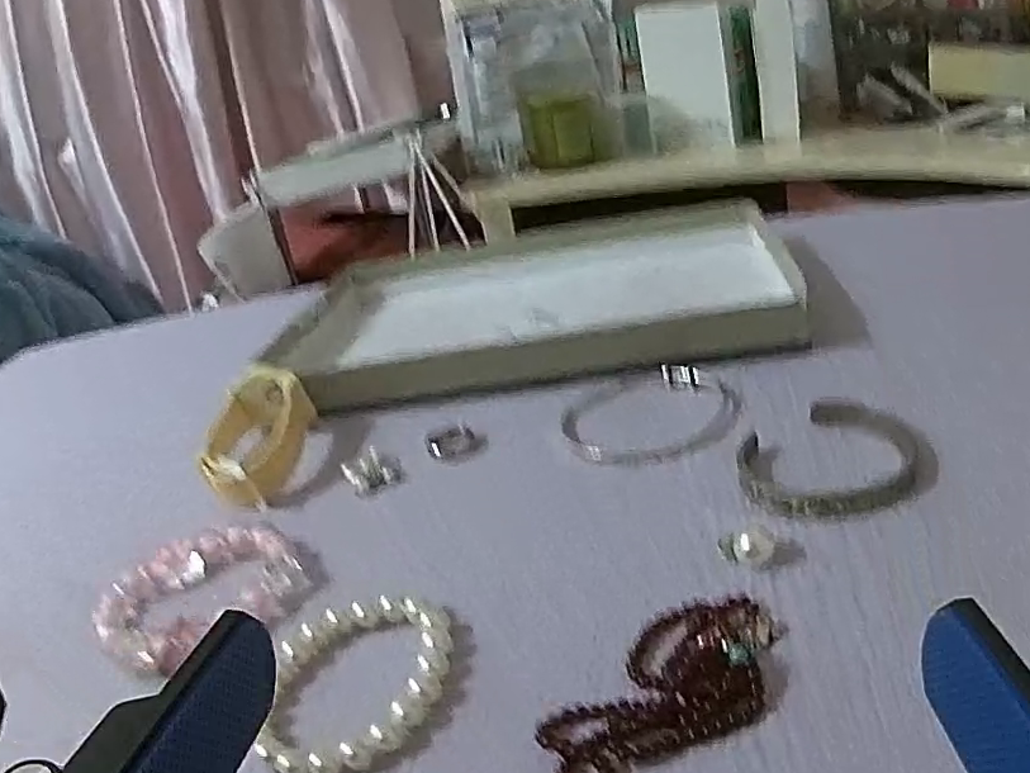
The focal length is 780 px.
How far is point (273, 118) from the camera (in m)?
1.17
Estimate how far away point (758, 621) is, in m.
0.22
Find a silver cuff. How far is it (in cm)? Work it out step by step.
Position in the image: (682, 380)
Edges: (569, 442), (737, 393)
Apparent size = sqrt((737 - 569)^2 + (442 - 393)^2) = 175 px
Real size ≈ 7.7 cm
Distance from the camera = focal length * real size / apparent size = 780 * 7.7 / 175 = 34.3 cm
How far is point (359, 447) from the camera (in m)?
0.36
